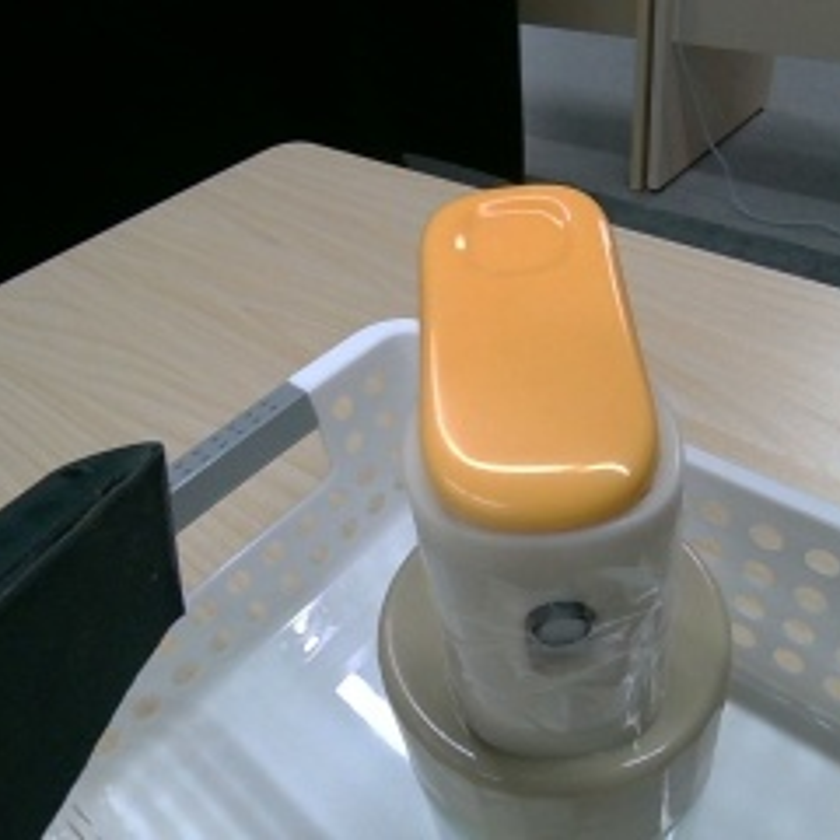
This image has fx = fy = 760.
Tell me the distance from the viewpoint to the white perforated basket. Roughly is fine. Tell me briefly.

Looks like 23 cm.

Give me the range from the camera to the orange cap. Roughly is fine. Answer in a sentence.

That's 9 cm.

